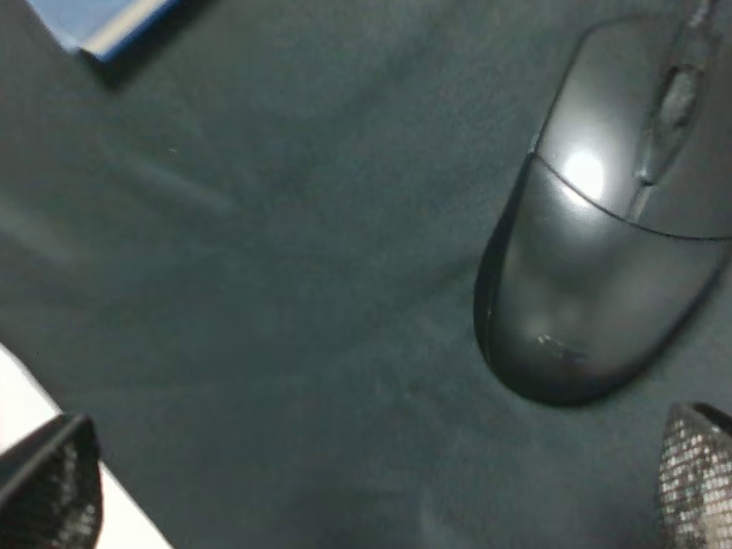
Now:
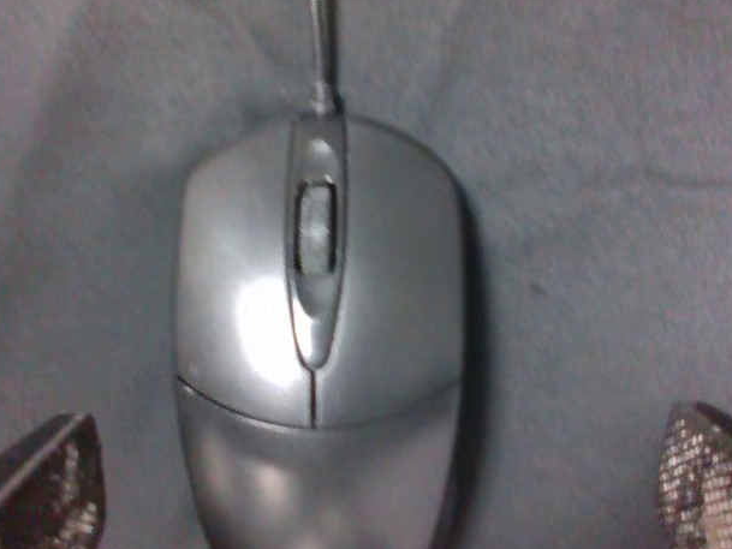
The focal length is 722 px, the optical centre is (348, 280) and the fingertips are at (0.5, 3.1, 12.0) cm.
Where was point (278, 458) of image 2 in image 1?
[586, 229]
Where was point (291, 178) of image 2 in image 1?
[670, 56]
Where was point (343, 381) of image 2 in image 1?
[663, 201]
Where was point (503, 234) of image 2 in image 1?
out of view
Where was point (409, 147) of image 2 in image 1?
out of view
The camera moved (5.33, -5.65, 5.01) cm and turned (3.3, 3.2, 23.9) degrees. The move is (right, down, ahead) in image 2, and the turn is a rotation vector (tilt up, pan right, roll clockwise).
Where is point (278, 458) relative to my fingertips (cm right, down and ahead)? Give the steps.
Match in image 1: (586, 229)
Lens distortion: small
Without the rotation = (586, 229) rotated by (-3.3, -3.2, -23.9) degrees = (510, 188)
Shift in y = 188 - 458 = -270 px
Pixels from centre = 188 - 280 = -92 px
Depth = (focal length * move down - pixels from centre * move ahead) / shift = (722 * (-5.65) - (-92) * 5.01) / (-270) = (-4079.3 - (-460.92)) / (-270) = -3618.38 / (-270) = 13.4 cm
Right of the camera = (x - centre x) * depth / focal length = (278 - 348) * 13.4 / 722 = -1.3 cm
Down from the camera = (y - centre y) * depth / focal length = (458 - 280) * 13.4 / 722 = 3.3 cm
From the fingertips = (right, down, depth) - fingertips = (-1.3, 3.3, 13.4) - (0.5, 3.1, 12.0) = (-1.8, 0.2, 1.4) cm
Between the fingers? maybe
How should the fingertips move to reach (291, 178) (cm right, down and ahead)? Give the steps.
Match in image 1: (670, 56)
Lens distortion: small
Without the rotation = (670, 56) rotated by (-3.3, -3.2, -23.9) degrees = (514, 5)
Shift in x = 514 - 291 = 223 px
Pixels from centre = 514 - 348 = 166 px
Depth = (focal length * move right - pixels from centre * move ahead) / shift = (722 * 5.33 - 166 * 5.01) / 223 = (3848.26 - 831.66) / 223 = 3016.6 / 223 = 13.5 cm
Right of the camera = (x - centre x) * depth / focal length = (291 - 348) * 13.5 / 722 = -1.1 cm
Down from the camera = (y - centre y) * depth / focal length = (178 - 280) * 13.5 / 722 = -1.9 cm
From the fingertips = (right, down, depth) - fingertips = (-1.1, -1.9, 13.5) - (0.5, 3.1, 12.0) = (-1.6, -5.0, 1.5) cm
Between the fingers? no
